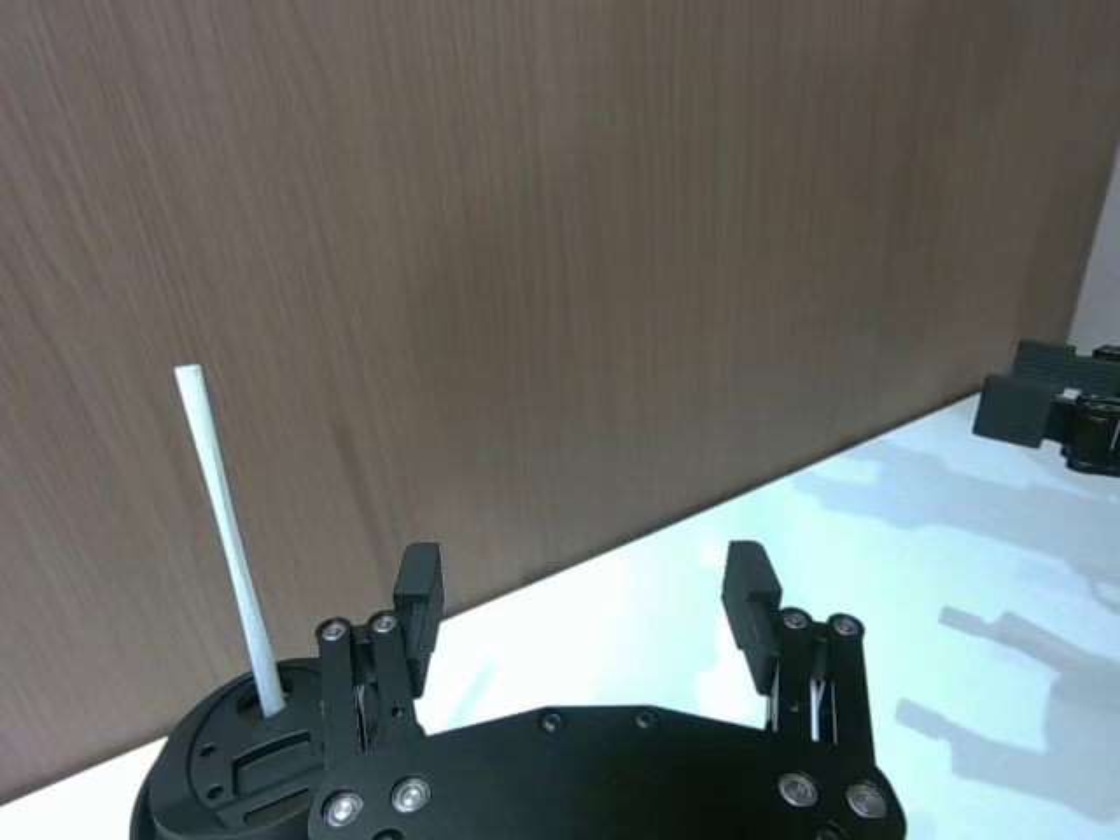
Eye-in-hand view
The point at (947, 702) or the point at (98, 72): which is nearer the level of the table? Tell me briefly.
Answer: The one that's lower is the point at (947, 702).
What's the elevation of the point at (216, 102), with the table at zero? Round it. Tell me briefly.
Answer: Relative to the table, the height of the point at (216, 102) is 11 inches.
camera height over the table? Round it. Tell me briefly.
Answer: The lens's height over the table is 12 inches.
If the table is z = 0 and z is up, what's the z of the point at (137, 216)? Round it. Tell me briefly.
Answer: Relative to the table, the height of the point at (137, 216) is 9 inches.
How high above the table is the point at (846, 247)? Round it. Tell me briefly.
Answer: Relative to the table, the height of the point at (846, 247) is 7 inches.
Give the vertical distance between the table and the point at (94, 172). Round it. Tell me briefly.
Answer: Measured up from the table, the point at (94, 172) is at 10 inches.
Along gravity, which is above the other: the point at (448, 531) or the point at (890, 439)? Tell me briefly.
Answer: Of the point at (448, 531) and the point at (890, 439), the point at (448, 531) is higher.
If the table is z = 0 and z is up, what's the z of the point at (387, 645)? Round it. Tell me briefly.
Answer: The point at (387, 645) is 8 inches above the table.
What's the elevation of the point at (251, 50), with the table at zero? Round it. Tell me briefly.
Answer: Measured up from the table, the point at (251, 50) is at 12 inches.
